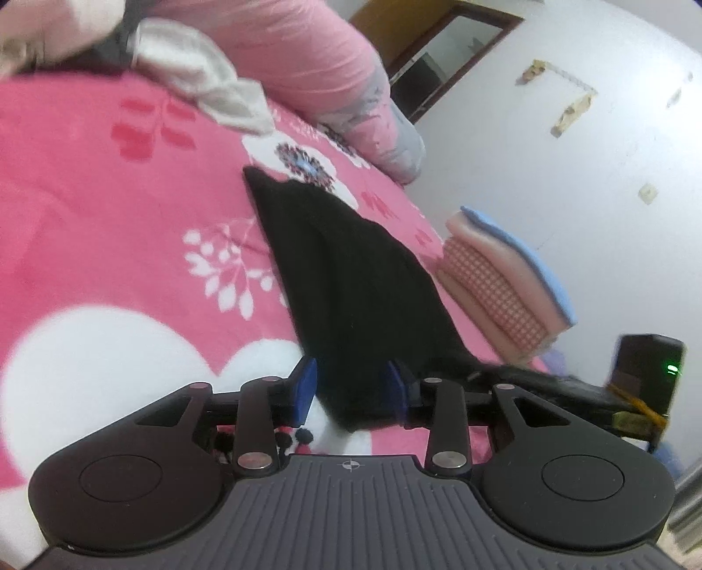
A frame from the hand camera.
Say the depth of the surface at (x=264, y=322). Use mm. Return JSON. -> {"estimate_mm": 202}
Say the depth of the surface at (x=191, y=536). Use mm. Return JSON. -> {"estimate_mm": 38}
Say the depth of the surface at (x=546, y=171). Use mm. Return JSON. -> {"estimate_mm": 1426}
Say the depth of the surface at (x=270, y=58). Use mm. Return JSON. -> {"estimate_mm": 545}
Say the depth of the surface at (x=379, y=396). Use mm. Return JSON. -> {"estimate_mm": 205}
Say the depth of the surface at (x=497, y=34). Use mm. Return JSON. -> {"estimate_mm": 1677}
